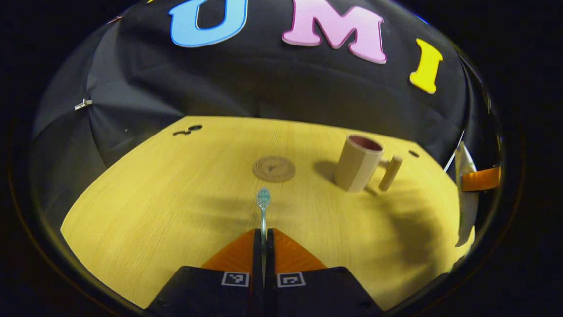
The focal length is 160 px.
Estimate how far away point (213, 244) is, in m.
0.181
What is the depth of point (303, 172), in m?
0.330
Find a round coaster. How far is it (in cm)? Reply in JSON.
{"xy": [273, 168], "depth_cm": 33.6}
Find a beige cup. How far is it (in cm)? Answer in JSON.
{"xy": [361, 159], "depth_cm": 23.0}
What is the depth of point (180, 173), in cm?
31.0
